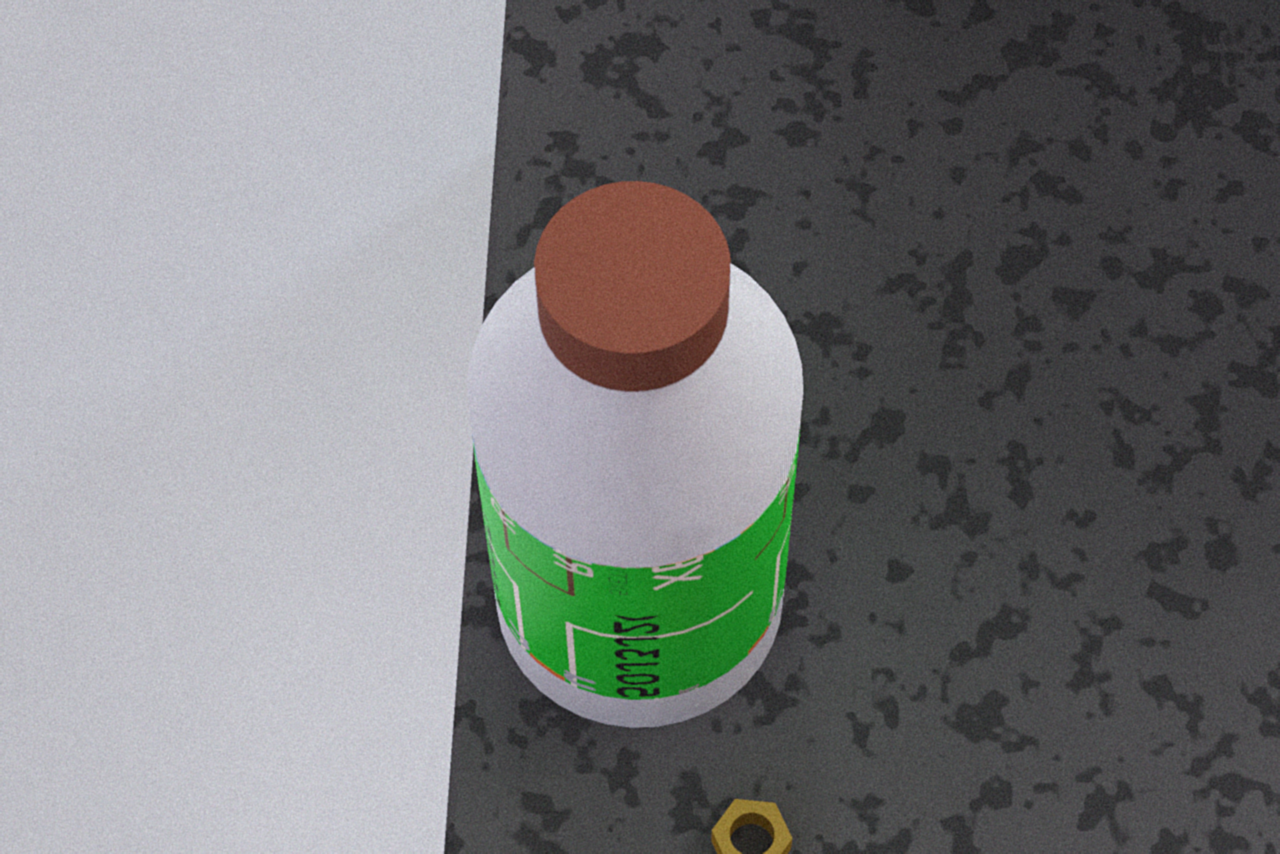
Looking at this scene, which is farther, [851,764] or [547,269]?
[851,764]

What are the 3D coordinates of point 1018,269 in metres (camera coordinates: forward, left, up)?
(0.575, -0.077, 0.032)

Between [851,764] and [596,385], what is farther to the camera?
[851,764]

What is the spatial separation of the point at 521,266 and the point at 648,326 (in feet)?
0.509

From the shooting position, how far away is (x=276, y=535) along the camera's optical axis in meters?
1.439

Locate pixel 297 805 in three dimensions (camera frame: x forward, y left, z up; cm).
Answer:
(137.5, 16.7, -18.5)

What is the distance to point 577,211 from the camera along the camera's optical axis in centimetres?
43.3

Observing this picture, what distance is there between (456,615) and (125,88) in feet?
1.210

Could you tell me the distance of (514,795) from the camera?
52.7 cm

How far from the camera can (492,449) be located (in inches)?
17.99

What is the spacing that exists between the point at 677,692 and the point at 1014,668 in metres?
0.067

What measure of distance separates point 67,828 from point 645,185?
3.295 feet

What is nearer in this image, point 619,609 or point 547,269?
point 547,269

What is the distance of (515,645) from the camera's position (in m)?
0.529

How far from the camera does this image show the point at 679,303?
16.77 inches

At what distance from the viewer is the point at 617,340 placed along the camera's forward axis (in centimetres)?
42.3

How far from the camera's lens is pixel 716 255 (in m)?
0.430
